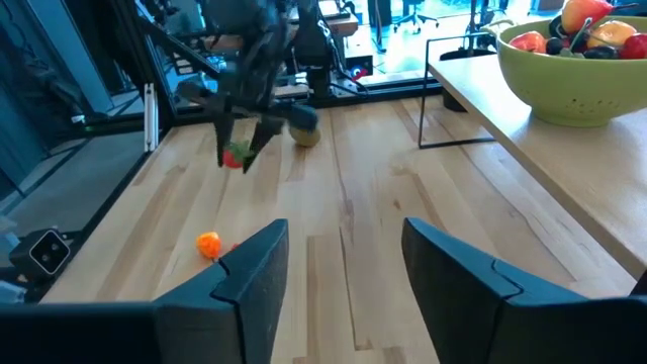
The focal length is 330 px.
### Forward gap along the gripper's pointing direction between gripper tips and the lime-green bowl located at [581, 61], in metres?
roughly 0.15m

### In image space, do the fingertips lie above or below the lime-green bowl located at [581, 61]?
below

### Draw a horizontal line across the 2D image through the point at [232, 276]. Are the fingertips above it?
yes

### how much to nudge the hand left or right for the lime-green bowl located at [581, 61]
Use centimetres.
right 17cm

